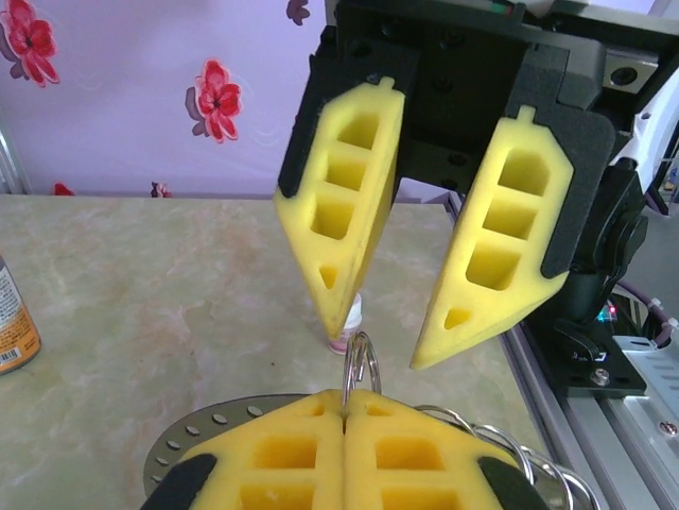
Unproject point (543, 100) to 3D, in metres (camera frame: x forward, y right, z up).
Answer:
(0.098, 0.048, 0.036)

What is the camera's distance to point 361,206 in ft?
0.335

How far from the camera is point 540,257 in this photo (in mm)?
95

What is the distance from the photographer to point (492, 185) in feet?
0.319

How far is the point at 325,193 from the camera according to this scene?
104 millimetres

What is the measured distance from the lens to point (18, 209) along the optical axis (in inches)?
24.04

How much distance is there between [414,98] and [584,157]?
54mm

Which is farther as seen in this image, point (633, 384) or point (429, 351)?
point (633, 384)

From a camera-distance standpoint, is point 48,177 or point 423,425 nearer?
point 423,425

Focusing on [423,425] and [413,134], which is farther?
[413,134]

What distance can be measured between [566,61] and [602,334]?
13.26 inches

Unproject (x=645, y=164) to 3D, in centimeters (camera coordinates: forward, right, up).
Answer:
(30.0, 22.3, 6.6)

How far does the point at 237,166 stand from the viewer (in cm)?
68.1

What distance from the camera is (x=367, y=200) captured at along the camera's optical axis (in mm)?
102

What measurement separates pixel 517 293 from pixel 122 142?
0.723 metres

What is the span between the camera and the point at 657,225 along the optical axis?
1.830 ft

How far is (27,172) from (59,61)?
0.683 ft
